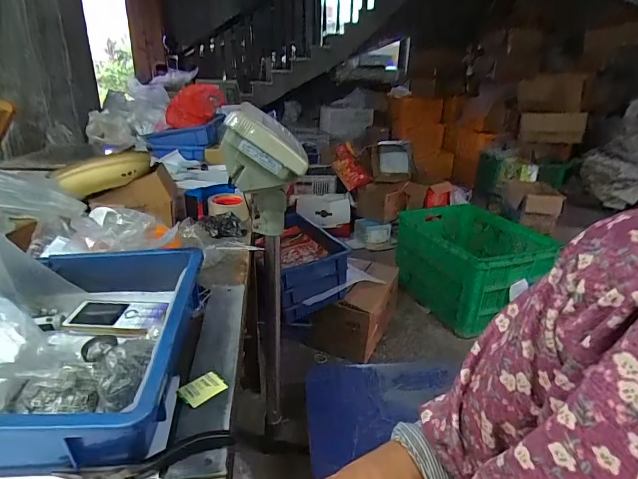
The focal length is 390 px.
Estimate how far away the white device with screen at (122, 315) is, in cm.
51.5
